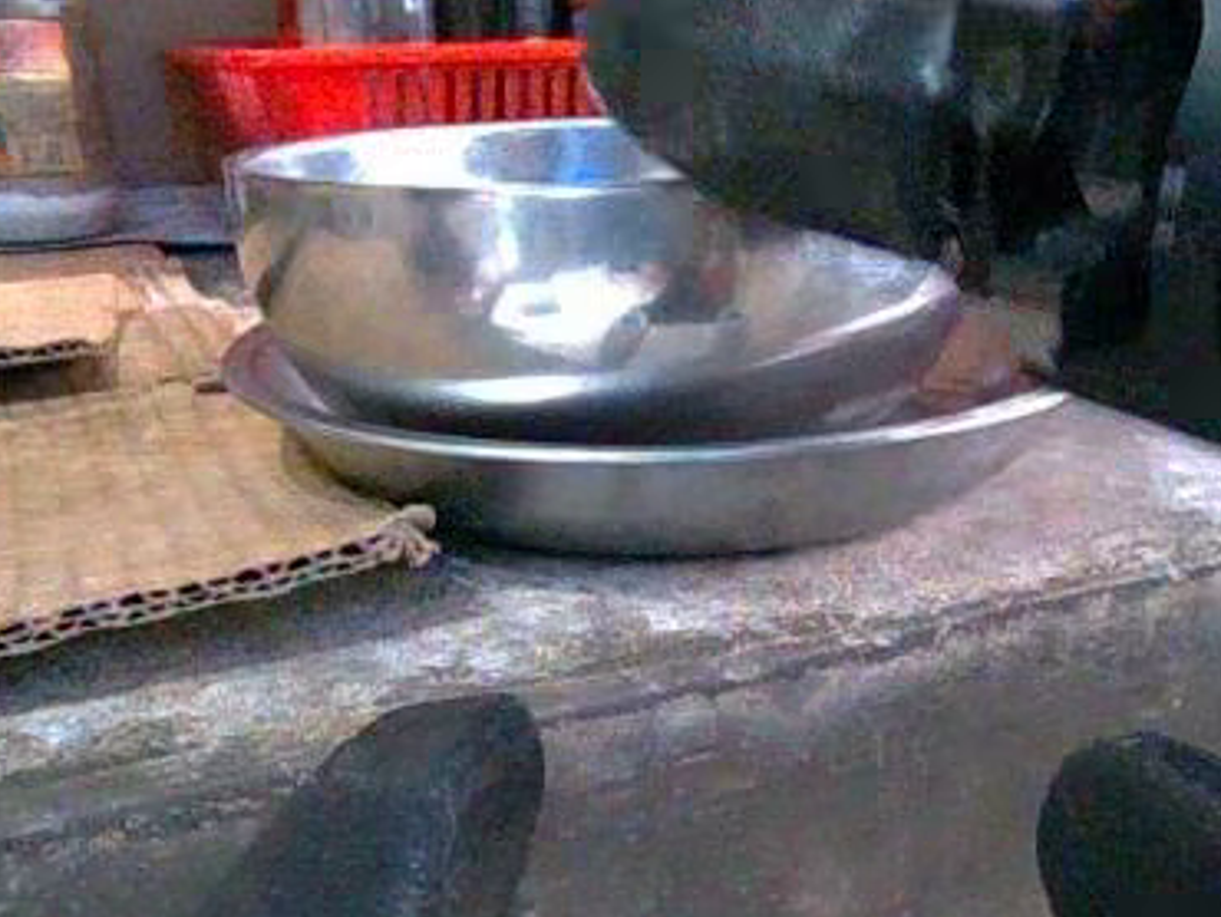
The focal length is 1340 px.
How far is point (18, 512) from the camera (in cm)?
25.3
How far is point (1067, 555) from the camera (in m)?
0.240
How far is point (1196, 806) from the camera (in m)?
0.084
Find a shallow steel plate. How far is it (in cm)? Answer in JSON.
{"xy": [631, 476], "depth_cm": 20.7}
